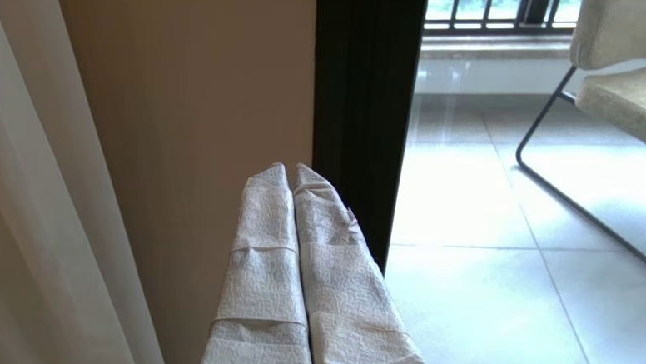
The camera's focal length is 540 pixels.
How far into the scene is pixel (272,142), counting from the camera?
49.7 centimeters from the camera.
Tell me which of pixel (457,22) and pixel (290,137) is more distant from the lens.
The farther one is pixel (457,22).
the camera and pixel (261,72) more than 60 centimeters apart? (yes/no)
No.
